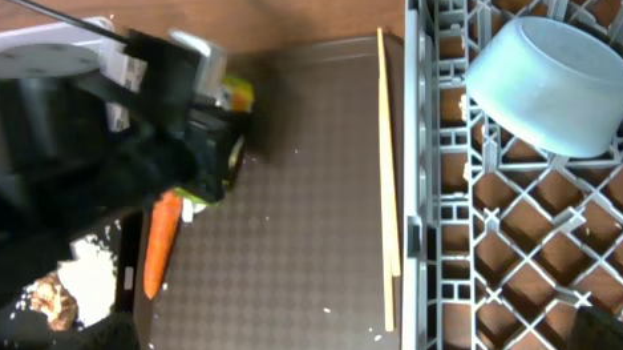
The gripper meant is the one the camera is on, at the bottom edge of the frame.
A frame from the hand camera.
### How far does the hand need to go straight ahead to be even with the orange carrot? I need it in inches.
approx. 12.5 inches

### To center the gripper on the orange carrot, go left or right?
left

### how far ahead along the gripper direction is the white bowl at pixel [550, 81]
I need it in inches.
approx. 7.9 inches

### Side offset from my fingertips to the white bowl at pixel [550, 81]? I need it in inches.
4.9 inches right

